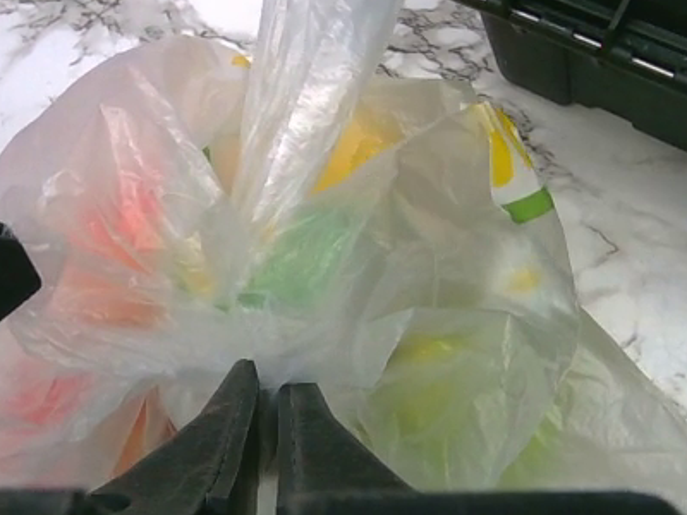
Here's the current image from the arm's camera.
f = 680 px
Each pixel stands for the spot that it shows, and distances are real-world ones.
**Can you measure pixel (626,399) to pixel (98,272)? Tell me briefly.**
Estimated: 18.4 centimeters.

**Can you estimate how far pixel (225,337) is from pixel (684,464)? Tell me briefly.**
roughly 17.6 centimeters

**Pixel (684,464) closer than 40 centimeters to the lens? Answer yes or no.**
Yes

